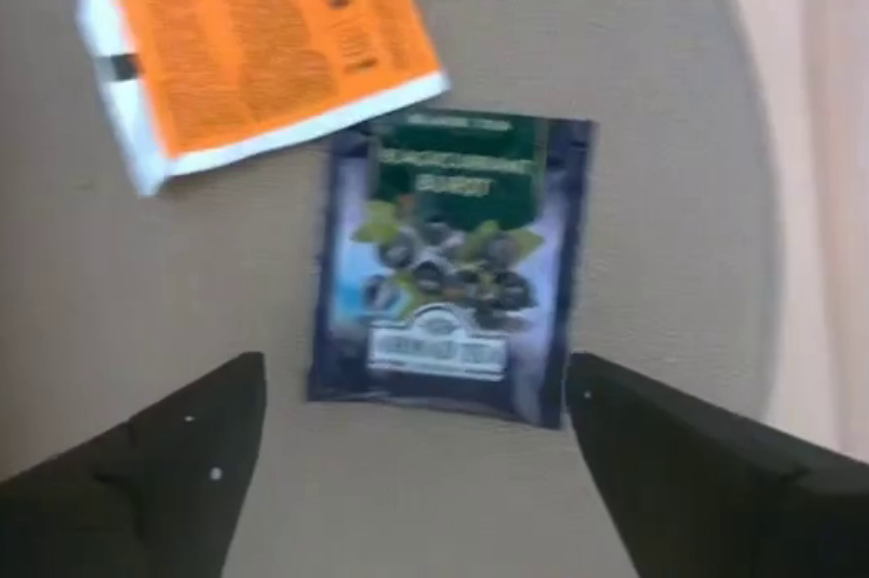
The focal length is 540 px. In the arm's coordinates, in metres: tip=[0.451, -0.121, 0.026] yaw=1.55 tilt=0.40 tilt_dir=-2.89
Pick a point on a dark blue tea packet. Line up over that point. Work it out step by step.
Dark blue tea packet: pixel (450, 271)
Spot straight below the gripper: (423, 361)
Gap right in the picture ≈ 0.007 m
Gap up in the picture ≈ 0.022 m
Picture right, in the arm's axes = (cos(yaw), sin(yaw)) = (cos(1.55), sin(1.55)) = (0.021, 1.000)
Picture up, in the arm's axes = (-sin(yaw), cos(yaw)) = (-1.000, 0.021)
Move = gap right × picture right + gap up × picture up = 0.007 × (0.021, 1.000) + 0.022 × (-1.000, 0.021) = (-0.022, 0.007) m
Target = tip + move = (0.451, -0.121) + (-0.022, 0.007) = (0.429, -0.114) m
Distance to move = √((-0.022)² + 0.007²) = 0.023 m
Already lined up (within 0.02 m)? 0.023 ≥ 0.02, so no
